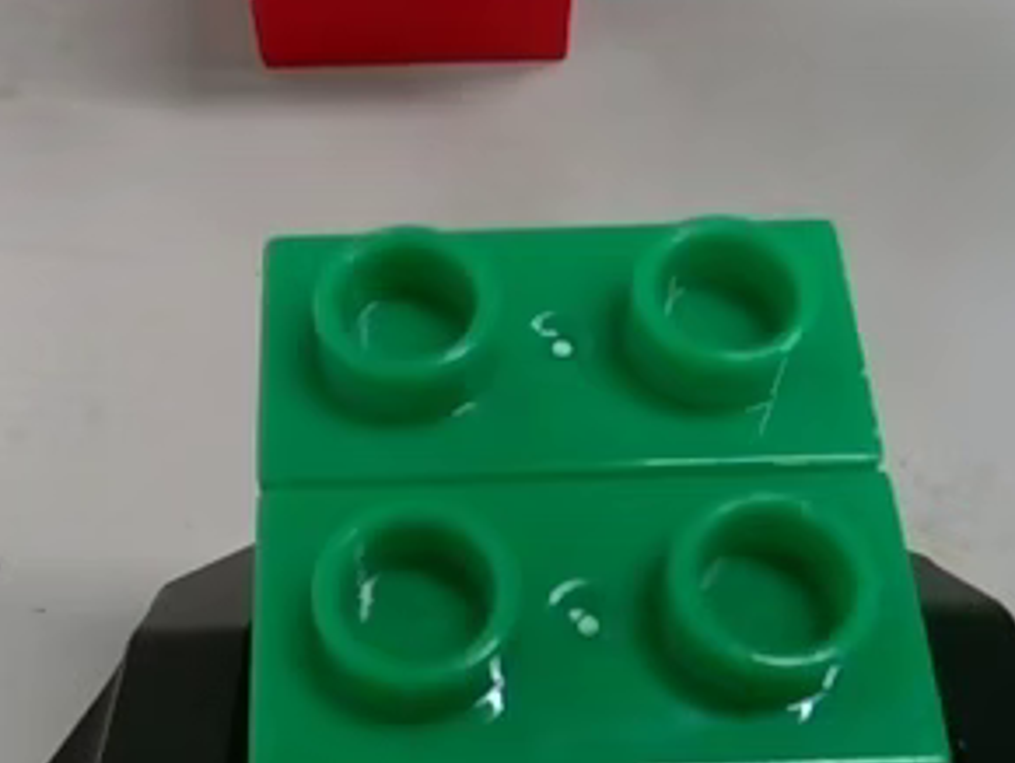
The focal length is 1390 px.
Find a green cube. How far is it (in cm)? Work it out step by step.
Position in the image: (593, 659)
Endpoints: (256, 593), (907, 566)
Size in pixels = √((907 − 256)² + (593 − 566)²) = 652 px
Actual size ≈ 3.4 cm
Depth = focal length × actual size ÷ size in pixels = 1390 × 3.4 ÷ 652 = 7.2 cm
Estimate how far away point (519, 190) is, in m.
0.127
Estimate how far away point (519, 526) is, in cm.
7.3
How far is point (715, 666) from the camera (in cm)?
6.7
